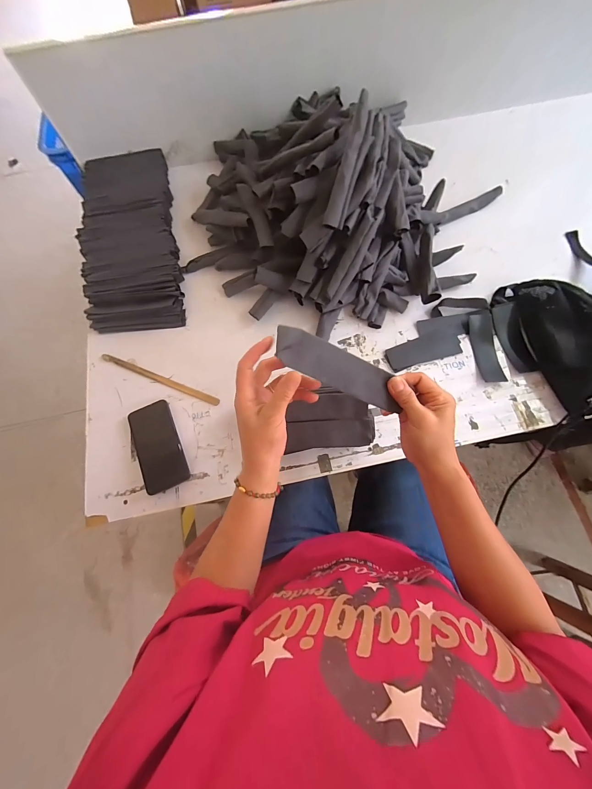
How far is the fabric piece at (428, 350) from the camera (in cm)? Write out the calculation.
Opposite edges: (387, 360), (459, 339)
True size across the view ≈ 15.5 cm
Apparent size = √((459 - 387)² + (360 - 339)²) = 75 px
Focal length ≈ 290 px
Depth = focal length × true size / apparent size = 290 × 15.5 / 75 = 59.9 cm
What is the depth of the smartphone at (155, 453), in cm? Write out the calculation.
Opposite edges: (144, 407), (169, 489)
True size across the view ≈ 15.9 cm
Apparent size = √((169 - 144)² + (489 - 407)²) = 86 px
Depth = focal length × true size / apparent size = 290 × 15.9 / 86 = 53.6 cm
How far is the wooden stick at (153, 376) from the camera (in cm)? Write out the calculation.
Opposite edges: (101, 355), (219, 404)
True size across the view ≈ 25.8 cm
Apparent size = √((219 - 101)² + (404 - 355)²) = 128 px
Depth = focal length × true size / apparent size = 290 × 25.8 / 128 = 58.5 cm
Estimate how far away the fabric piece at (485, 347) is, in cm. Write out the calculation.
Opposite edges: (476, 311), (494, 383)
True size across the view ≈ 14.9 cm
Apparent size = √((494 - 476)² + (383 - 311)²) = 74 px
Depth = focal length × true size / apparent size = 290 × 14.9 / 74 = 58.4 cm
